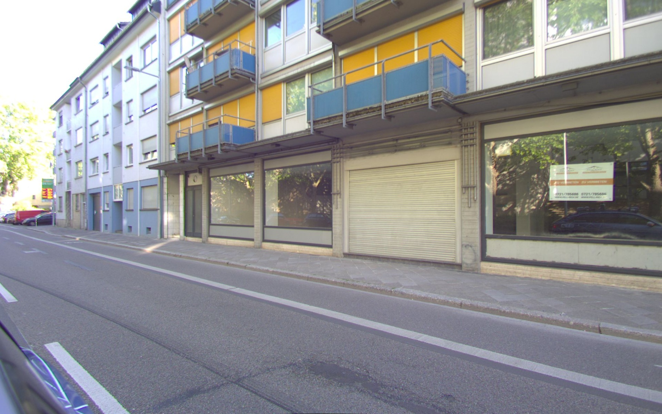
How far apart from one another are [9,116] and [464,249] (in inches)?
3992

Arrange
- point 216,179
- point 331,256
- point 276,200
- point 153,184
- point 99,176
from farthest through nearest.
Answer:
point 99,176
point 153,184
point 216,179
point 276,200
point 331,256

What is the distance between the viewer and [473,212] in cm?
785

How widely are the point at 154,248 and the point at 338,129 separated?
1017cm

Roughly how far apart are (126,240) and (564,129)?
20.4 meters

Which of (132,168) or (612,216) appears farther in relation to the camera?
(132,168)

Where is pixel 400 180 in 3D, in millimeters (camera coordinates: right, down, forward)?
(1993, -667, 9254)

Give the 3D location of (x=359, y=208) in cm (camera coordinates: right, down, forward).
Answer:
(99, 7, 1012)

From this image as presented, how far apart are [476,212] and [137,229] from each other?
20.3 metres

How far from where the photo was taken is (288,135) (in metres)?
10.7

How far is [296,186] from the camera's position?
65.4 feet

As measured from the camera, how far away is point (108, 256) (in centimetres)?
1278

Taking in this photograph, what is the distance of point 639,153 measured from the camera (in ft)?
31.6

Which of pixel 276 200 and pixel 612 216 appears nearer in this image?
pixel 276 200

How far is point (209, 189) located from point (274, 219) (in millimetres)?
4162

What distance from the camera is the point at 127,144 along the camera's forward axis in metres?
22.5

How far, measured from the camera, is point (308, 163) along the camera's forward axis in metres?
11.6

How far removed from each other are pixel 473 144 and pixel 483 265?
269cm

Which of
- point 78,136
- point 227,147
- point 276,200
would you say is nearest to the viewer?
point 227,147

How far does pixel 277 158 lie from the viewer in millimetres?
12639

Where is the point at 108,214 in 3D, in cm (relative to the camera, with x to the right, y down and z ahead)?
(-1599, 61, 2525)

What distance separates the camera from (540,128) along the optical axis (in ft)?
23.2

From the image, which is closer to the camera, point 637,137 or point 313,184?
point 637,137
